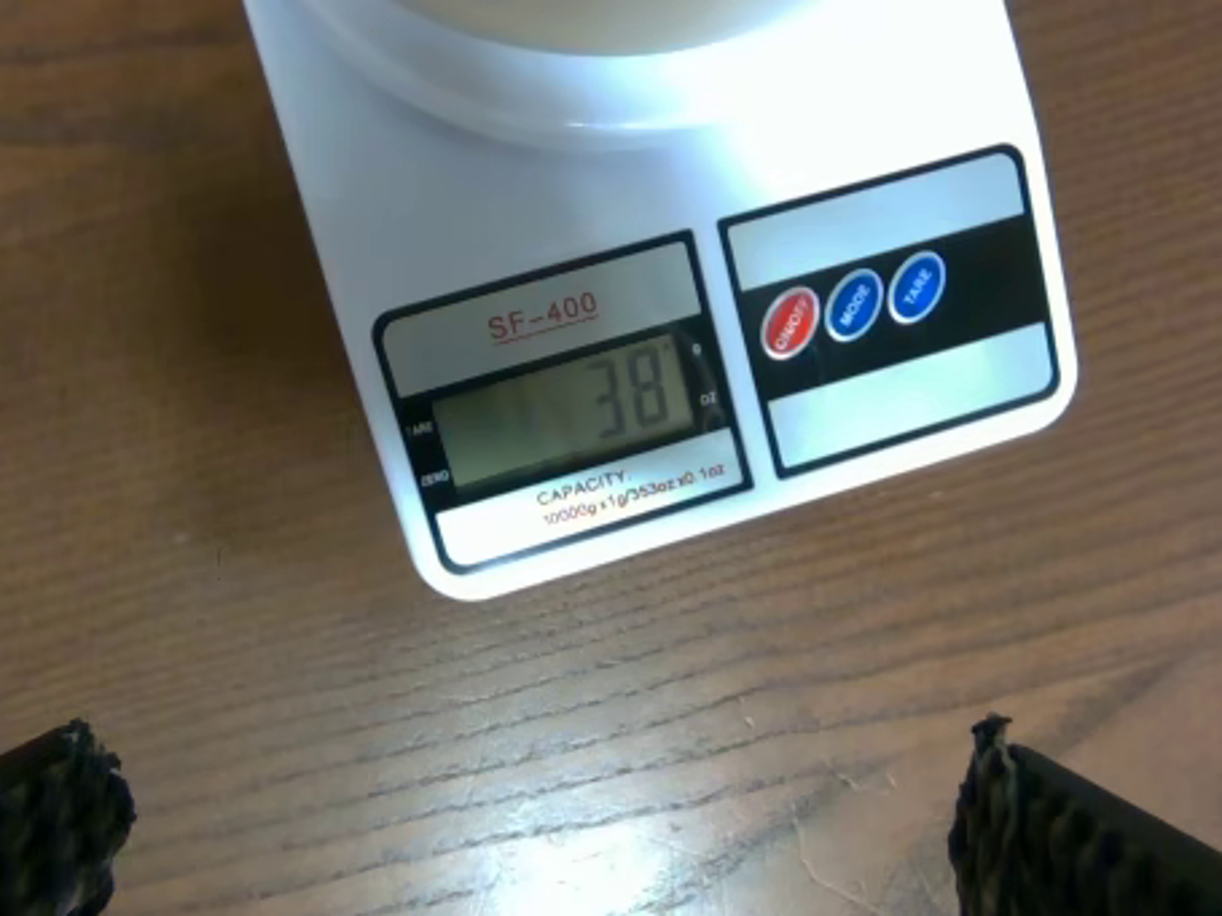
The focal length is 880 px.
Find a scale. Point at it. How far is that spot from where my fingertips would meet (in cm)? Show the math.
Where the fingertips would meet: pixel (537, 794), depth ~ 9.5 cm
Scale: pixel (691, 256), depth ~ 17.6 cm
Ahead = object depth - fingertip depth = 17.6 - 9.5 = 8.1 cm
Right of the fingertips ~ 3.0 cm
Down from the fingertips ~ -8.0 cm
Straight-line distance = sqrt(ahead**2 + right**2 + down**2) = sqrt(8.1**2 + 3.0**2 + (-8.0)**2) = 11.8 cm
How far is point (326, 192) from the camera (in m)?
0.166
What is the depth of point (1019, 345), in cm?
18.6
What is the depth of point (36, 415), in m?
0.185
